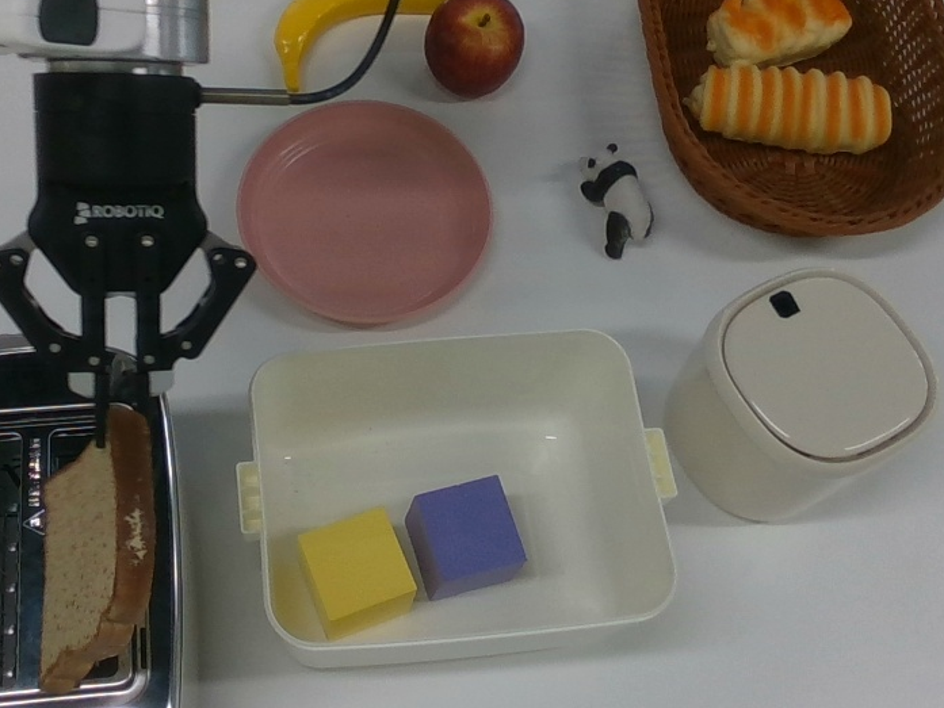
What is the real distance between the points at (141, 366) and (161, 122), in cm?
11.8
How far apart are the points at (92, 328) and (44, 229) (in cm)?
5.1
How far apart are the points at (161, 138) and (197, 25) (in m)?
0.054
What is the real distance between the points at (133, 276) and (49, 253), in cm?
4.0
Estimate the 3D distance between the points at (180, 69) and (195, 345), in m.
0.130
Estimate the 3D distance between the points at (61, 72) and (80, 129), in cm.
3.5
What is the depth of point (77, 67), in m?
0.539
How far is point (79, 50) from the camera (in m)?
0.536
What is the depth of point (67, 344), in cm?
57.1
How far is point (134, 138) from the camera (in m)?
0.535
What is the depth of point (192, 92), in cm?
55.8
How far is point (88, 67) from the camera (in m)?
0.536
